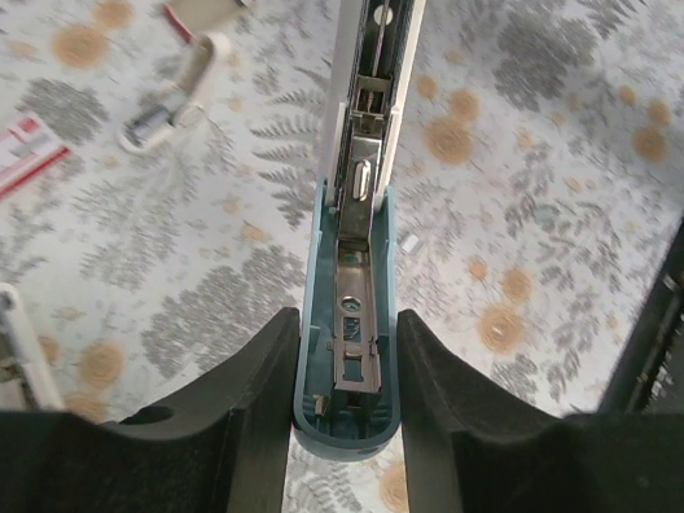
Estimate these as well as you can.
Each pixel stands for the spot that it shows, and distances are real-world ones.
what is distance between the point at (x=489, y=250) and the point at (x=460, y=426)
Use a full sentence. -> The distance separating the point at (x=489, y=250) and the point at (x=460, y=426) is roughly 0.387 m.
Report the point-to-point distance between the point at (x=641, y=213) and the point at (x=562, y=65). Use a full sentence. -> The point at (x=562, y=65) lies at a distance from the point at (x=641, y=213) of about 0.167 m.
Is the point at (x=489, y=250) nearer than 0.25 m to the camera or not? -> nope
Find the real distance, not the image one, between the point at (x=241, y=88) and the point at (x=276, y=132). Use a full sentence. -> The real-world distance between the point at (x=241, y=88) and the point at (x=276, y=132) is approximately 0.048 m.
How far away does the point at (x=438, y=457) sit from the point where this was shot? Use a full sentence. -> From the viewpoint of this photo, the point at (x=438, y=457) is 0.065 m away.
